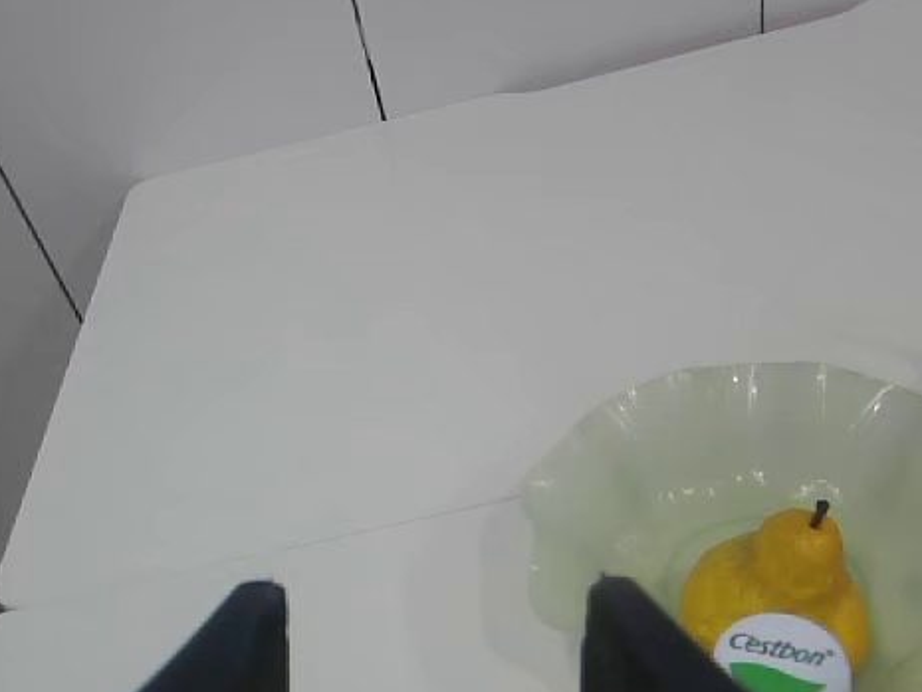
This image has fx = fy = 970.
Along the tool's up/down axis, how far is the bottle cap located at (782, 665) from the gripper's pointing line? down by 75 millimeters
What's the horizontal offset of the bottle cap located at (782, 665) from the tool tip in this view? right by 87 millimeters
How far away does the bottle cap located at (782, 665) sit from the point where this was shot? approximately 240 millimeters
